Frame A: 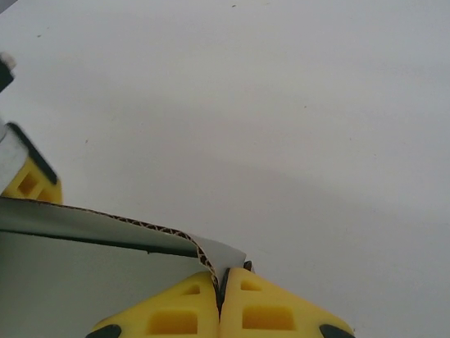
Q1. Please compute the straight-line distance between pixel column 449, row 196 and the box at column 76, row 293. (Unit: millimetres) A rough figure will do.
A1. A string stretched from pixel column 449, row 196 to the box at column 76, row 293 would measure 231 mm.

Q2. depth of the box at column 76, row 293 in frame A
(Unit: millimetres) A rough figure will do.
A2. The scene depth at the box at column 76, row 293 in frame A is 117 mm.

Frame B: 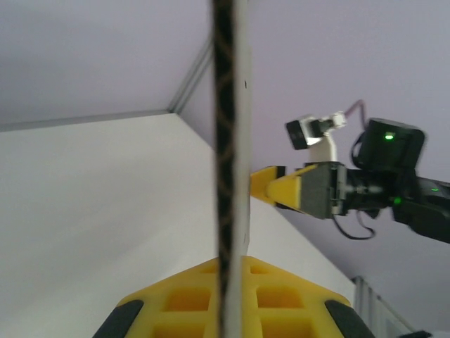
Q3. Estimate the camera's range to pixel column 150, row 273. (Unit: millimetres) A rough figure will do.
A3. The estimated depth of pixel column 150, row 273 from the camera is 423 mm.

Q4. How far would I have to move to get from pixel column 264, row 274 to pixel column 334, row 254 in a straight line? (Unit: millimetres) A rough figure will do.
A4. The distance separating pixel column 264, row 274 and pixel column 334, row 254 is roughly 799 mm.

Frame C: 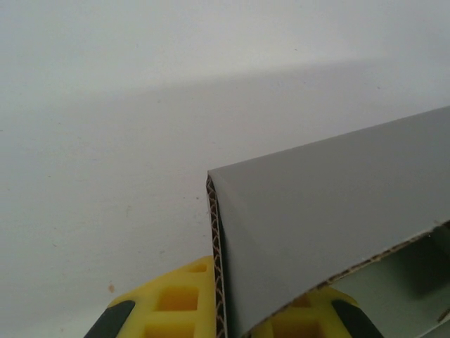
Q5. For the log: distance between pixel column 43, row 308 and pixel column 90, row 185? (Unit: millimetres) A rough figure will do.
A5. Taking depth into account, pixel column 43, row 308 and pixel column 90, row 185 are 58 mm apart.

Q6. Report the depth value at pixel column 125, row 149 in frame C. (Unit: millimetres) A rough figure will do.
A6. Pixel column 125, row 149 in frame C appears at a camera distance of 147 mm.

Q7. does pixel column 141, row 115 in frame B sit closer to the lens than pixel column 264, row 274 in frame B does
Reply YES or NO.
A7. NO

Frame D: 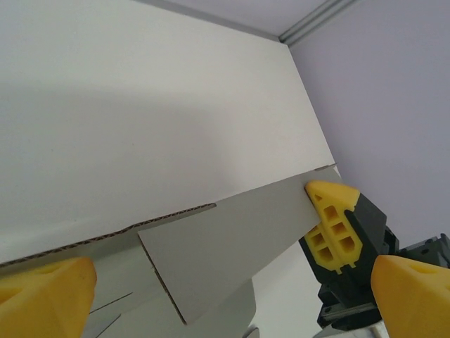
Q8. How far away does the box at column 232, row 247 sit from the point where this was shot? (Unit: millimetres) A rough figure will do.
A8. From the lens, the box at column 232, row 247 is about 123 mm away.

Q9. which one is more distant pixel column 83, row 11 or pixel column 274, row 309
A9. Between pixel column 83, row 11 and pixel column 274, row 309, the more distant from the lens is pixel column 274, row 309.

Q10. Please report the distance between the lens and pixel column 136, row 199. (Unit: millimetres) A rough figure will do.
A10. The camera is separated from pixel column 136, row 199 by 292 mm.

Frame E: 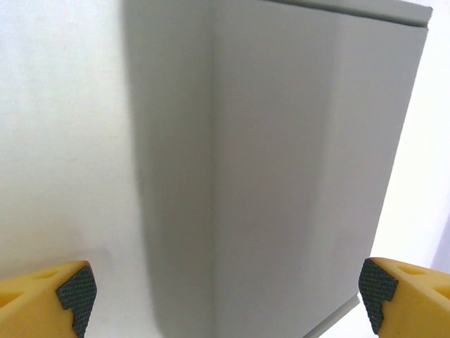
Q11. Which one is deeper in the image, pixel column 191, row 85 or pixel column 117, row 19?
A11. Of the pair pixel column 117, row 19 and pixel column 191, row 85, the one farther out is pixel column 191, row 85.

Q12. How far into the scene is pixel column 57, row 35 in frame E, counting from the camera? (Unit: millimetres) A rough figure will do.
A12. The distance between the lens and pixel column 57, row 35 in frame E is 78 mm.

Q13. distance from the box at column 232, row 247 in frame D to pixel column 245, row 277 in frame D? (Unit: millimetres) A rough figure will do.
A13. The 3D distance between the box at column 232, row 247 in frame D and pixel column 245, row 277 in frame D comes to 14 mm.

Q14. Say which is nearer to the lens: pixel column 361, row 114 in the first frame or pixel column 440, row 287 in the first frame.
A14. Between pixel column 361, row 114 in the first frame and pixel column 440, row 287 in the first frame, the one more in the foreground is pixel column 440, row 287 in the first frame.

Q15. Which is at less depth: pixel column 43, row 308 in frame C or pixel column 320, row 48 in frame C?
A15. Of pixel column 43, row 308 in frame C and pixel column 320, row 48 in frame C, nearest the camera position is pixel column 43, row 308 in frame C.

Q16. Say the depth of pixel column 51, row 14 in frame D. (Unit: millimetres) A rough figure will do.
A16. Pixel column 51, row 14 in frame D sits 287 mm from the camera.

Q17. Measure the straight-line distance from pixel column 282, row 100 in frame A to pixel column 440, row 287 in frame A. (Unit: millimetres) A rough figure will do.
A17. Straight-line distance, pixel column 282, row 100 in frame A to pixel column 440, row 287 in frame A: 188 mm.

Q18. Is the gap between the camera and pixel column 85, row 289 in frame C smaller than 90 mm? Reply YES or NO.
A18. NO

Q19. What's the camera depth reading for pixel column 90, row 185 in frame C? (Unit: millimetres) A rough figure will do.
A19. Pixel column 90, row 185 in frame C sits 139 mm from the camera.

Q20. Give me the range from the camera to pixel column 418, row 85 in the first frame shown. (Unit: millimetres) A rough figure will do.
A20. Seen from the camera, pixel column 418, row 85 in the first frame shown lies at a depth of 278 mm.

